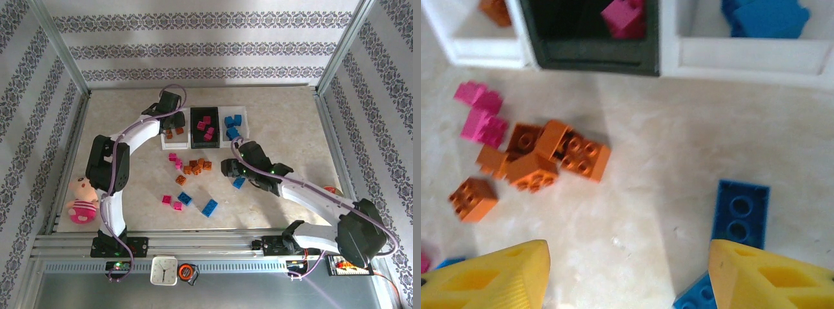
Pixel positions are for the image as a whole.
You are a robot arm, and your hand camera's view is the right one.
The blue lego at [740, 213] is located 104 millimetres from the end effector's fingertips.
